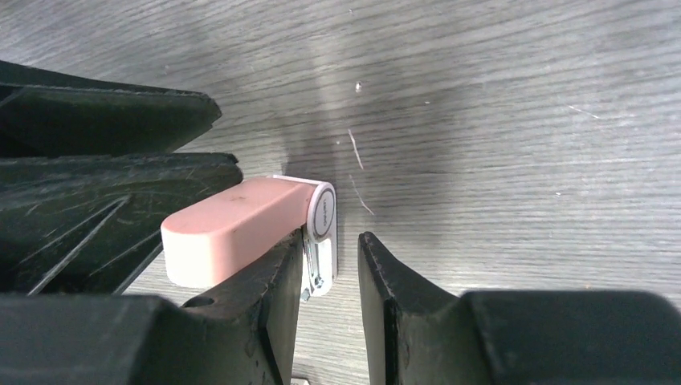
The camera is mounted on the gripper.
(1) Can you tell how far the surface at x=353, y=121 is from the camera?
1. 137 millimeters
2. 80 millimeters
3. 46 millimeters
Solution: 1
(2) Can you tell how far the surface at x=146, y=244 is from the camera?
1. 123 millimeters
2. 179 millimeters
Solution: 1
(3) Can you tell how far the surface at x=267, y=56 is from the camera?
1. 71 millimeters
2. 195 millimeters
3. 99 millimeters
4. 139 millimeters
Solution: 4
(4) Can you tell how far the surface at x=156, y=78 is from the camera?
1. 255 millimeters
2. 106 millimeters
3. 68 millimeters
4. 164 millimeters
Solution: 4
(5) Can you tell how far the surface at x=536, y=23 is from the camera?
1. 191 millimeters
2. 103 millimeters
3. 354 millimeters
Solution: 2
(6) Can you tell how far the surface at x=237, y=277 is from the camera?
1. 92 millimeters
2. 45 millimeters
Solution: 1
